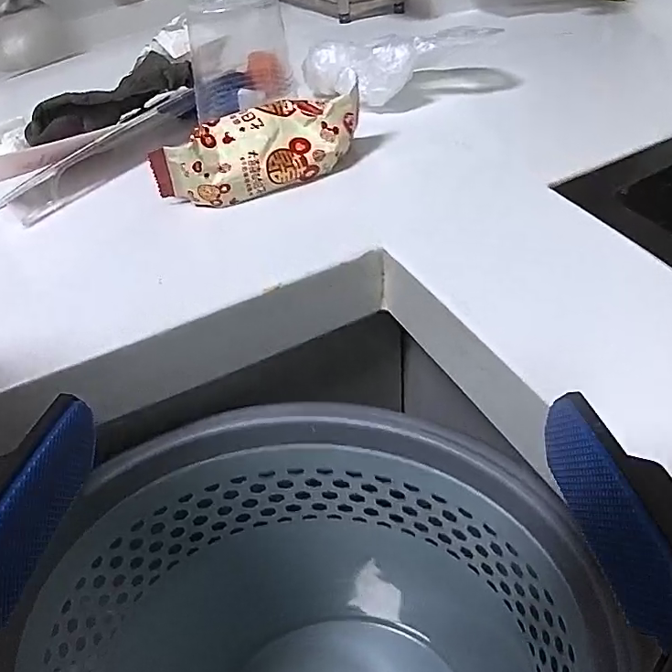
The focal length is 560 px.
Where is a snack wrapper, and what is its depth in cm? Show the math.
Location: (249, 155)
Opposite edges: (157, 183), (357, 121)
Span in the image = √((357 - 157)² + (183 - 121)²) = 209 px
Real span ≈ 10.8 cm
Depth = focal length × real span / span in the image = 560 × 10.8 / 209 = 28.9 cm
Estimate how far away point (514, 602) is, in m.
0.23
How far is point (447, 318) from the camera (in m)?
0.21
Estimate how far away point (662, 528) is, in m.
0.07
